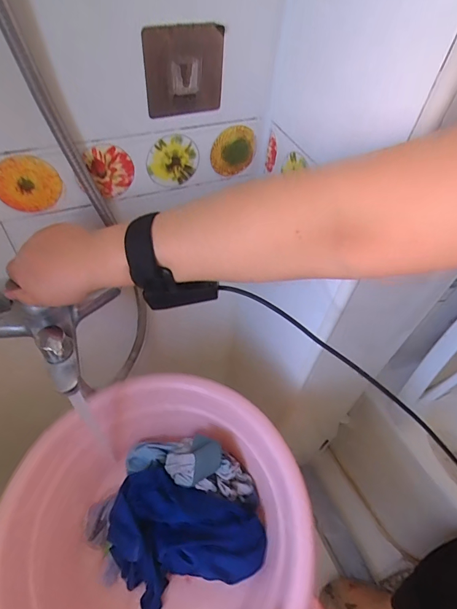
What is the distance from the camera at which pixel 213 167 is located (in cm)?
44.4

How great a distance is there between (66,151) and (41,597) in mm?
472

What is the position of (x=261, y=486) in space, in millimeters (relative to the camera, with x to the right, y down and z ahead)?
(44, 237, 494)

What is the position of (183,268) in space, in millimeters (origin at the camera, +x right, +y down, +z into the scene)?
(-34, -27, 287)

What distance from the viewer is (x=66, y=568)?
0.455 metres

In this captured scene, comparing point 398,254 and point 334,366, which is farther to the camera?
point 334,366

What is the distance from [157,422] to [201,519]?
14.5 centimetres

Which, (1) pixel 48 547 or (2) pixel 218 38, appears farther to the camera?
(1) pixel 48 547

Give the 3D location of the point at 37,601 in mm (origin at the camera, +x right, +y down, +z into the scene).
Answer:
(-208, 323, 412)

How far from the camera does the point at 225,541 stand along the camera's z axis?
44.2cm

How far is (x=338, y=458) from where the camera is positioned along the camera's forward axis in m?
1.096

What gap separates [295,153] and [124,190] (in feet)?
0.614

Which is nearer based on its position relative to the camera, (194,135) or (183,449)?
(194,135)

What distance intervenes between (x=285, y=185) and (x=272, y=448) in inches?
12.81

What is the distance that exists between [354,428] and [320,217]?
0.913 meters

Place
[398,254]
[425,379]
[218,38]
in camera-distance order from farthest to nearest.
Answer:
[425,379]
[218,38]
[398,254]

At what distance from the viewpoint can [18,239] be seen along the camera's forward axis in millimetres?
413

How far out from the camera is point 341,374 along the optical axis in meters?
0.850

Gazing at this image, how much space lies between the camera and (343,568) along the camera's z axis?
969 mm

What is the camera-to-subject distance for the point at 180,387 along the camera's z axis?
0.492m

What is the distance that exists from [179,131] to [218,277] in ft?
0.641

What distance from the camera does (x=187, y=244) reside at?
272mm

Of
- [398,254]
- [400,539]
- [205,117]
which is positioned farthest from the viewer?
[400,539]
